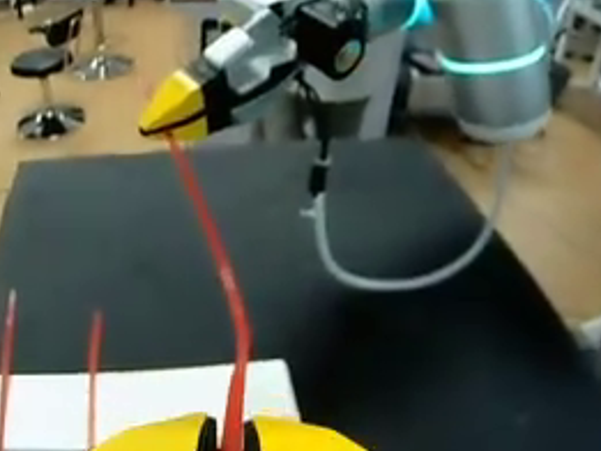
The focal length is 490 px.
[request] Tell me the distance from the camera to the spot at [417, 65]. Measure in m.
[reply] About 2.39 meters
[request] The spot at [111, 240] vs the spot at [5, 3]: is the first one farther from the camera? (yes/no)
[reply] No
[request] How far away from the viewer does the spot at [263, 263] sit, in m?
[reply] About 0.57 meters
